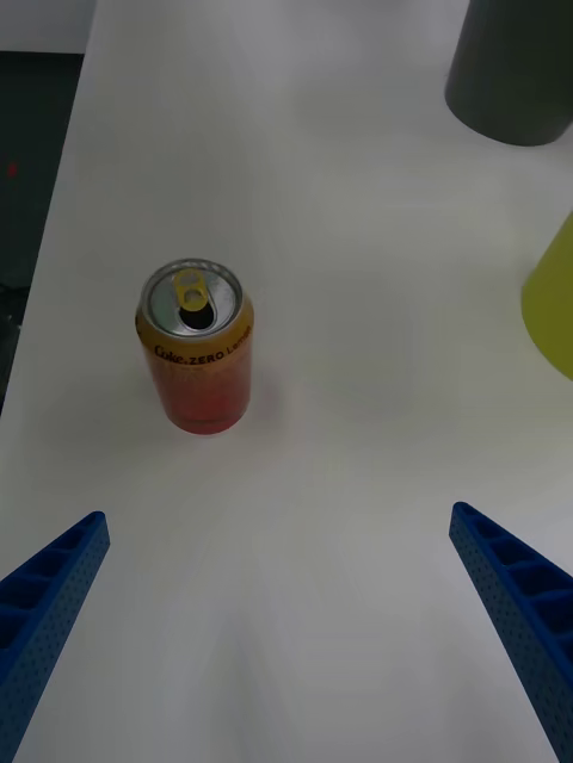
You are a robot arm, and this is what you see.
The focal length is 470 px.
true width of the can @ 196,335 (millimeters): 59
